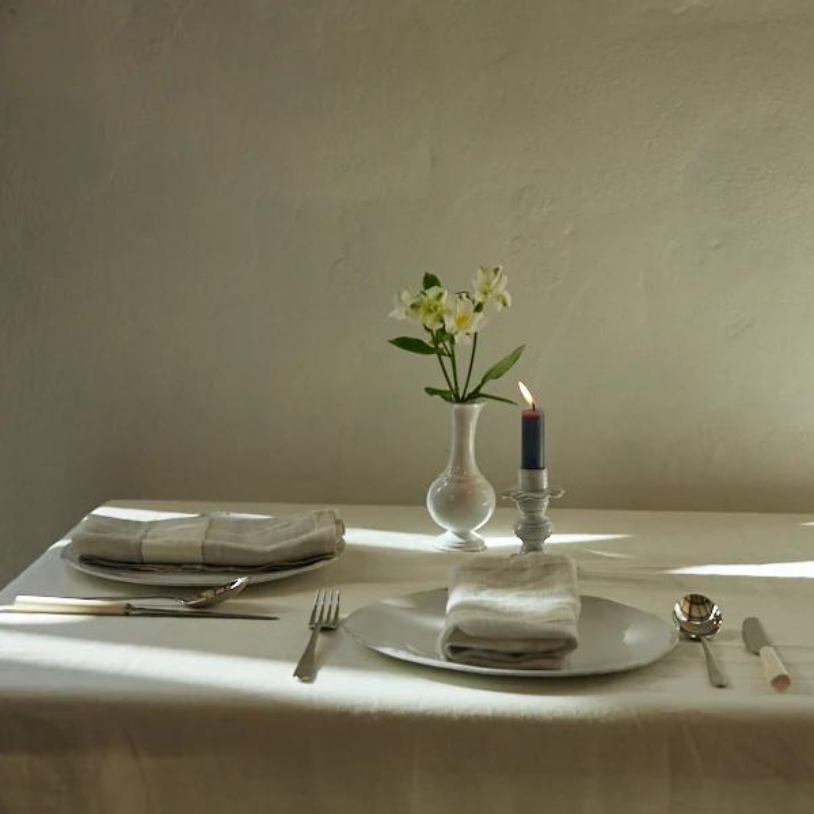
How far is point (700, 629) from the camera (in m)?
1.30
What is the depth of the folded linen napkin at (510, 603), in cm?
118.1
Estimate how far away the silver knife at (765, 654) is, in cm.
119.0
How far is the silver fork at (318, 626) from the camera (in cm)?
128.6
